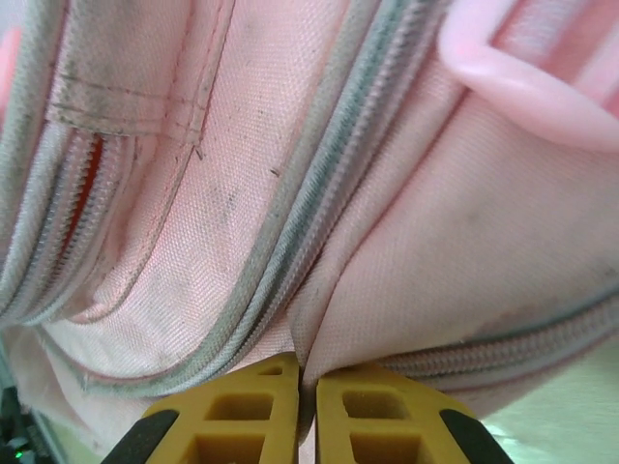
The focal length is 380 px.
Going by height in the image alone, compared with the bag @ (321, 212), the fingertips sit lower.
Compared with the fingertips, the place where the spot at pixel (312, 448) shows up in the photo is lower.
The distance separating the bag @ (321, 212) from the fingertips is 41 millimetres.
